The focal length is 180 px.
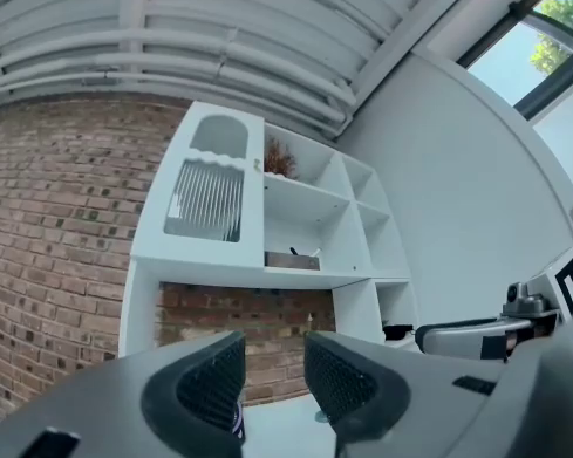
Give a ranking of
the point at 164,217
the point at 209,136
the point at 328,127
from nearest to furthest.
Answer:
the point at 164,217, the point at 209,136, the point at 328,127

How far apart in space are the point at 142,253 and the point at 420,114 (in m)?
1.52

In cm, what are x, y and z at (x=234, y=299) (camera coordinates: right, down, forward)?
(-19.7, 27.0, 63.0)

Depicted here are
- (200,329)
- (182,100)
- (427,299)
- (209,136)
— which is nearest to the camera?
(200,329)

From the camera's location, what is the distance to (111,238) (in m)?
0.51

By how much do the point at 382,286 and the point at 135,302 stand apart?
86.5cm

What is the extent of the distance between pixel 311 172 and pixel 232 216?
684 millimetres

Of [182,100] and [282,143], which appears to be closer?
[282,143]

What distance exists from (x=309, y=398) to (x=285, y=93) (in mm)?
1704

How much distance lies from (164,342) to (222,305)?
24.5 cm

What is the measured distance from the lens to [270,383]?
534 millimetres

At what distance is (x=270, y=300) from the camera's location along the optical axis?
2.277ft

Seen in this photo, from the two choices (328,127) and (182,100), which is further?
(328,127)

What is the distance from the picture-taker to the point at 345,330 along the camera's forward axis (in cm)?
62.5

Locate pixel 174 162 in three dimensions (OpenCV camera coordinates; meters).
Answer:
(-0.305, -0.190, 0.423)

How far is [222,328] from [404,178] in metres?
1.25

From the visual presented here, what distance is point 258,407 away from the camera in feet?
1.41

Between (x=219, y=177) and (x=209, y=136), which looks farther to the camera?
(x=209, y=136)

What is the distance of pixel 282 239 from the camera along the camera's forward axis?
0.78 metres

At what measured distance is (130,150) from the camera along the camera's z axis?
0.69 metres

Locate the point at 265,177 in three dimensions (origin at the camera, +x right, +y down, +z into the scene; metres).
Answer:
(-0.068, -0.170, 0.572)

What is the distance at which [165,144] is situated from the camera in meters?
0.80

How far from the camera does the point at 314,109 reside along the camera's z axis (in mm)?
1218
